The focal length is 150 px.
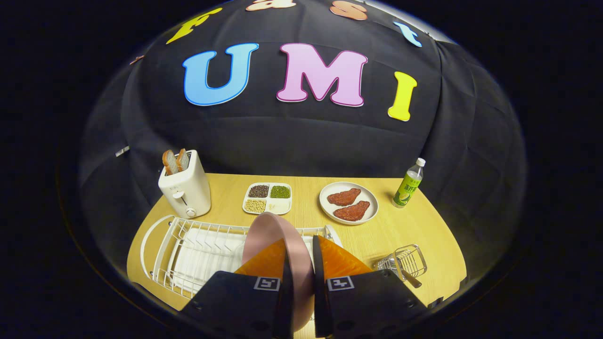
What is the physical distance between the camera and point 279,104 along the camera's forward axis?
0.492 metres

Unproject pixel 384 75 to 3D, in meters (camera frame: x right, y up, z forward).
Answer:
(0.340, 0.496, 0.456)

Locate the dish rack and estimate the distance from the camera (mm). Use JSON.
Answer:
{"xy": [188, 249], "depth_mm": 273}

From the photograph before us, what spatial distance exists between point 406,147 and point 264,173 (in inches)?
29.97

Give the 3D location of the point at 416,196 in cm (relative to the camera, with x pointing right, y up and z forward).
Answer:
(48.5, -10.1, 54.4)

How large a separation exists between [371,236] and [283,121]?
52.9 cm

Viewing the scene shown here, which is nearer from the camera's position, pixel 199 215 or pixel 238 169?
pixel 199 215

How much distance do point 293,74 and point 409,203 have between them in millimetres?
705

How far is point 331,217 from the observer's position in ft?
1.381

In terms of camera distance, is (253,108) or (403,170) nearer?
(253,108)

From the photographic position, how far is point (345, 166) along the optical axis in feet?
2.306

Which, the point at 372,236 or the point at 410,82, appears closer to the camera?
the point at 372,236

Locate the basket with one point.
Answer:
(407, 261)

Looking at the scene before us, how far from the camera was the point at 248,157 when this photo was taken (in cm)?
59.9

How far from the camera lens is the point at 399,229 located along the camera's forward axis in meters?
0.399

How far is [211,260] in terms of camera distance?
265 millimetres

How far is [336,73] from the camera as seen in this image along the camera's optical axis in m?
0.442

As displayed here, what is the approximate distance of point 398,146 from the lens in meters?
0.694

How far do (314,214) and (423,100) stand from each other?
863 millimetres

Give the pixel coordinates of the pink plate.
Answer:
[275, 233]
